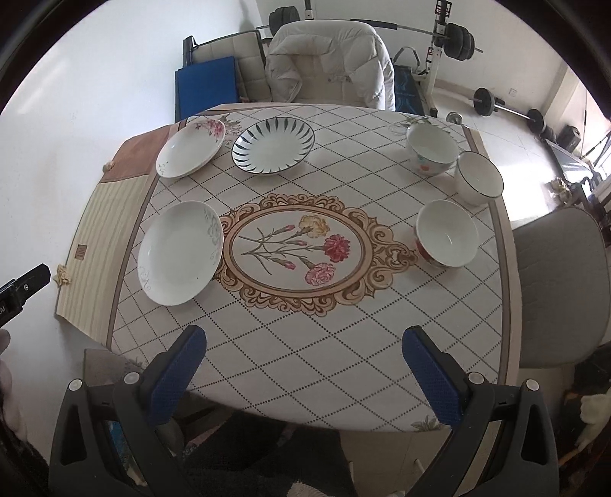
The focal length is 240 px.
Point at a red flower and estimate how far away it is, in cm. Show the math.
Location: (336, 246)
Edges: (325, 254), (349, 241)
Apparent size = √((349 - 325)² + (254 - 241)²) = 27 px
Actual size ≈ 4.6 cm
Depth = focal length × actual size / apparent size = 240 × 4.6 / 27 = 40.9 cm
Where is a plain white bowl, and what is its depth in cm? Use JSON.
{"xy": [478, 178], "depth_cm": 35.5}
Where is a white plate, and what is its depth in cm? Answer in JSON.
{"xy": [179, 256], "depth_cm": 42.1}
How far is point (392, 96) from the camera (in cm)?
90.6
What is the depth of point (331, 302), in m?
0.355
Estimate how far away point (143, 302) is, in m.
0.398
